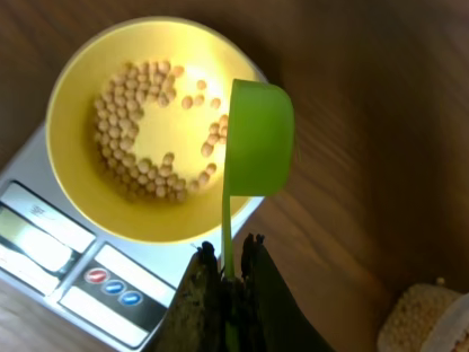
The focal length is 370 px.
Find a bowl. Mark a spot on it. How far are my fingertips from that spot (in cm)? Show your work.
Where the fingertips would meet: pixel (219, 281), depth ≈ 9.5 cm
Bowl: pixel (157, 37), depth ≈ 20.5 cm
Ahead = object depth − fingertip depth = 20.5 − 9.5 = 11.0 cm
Right of the fingertips ≈ -3.5 cm
Down from the fingertips ≈ -9.6 cm
Straight-line distance = √(ahead² + right² + down²) = √(11.0² + (-3.5)² + (-9.6)²) = 15.0 cm
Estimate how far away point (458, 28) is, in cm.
33.6
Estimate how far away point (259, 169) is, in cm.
12.2
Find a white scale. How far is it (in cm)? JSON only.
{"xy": [104, 279], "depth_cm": 25.2}
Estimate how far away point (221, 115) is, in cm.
23.8
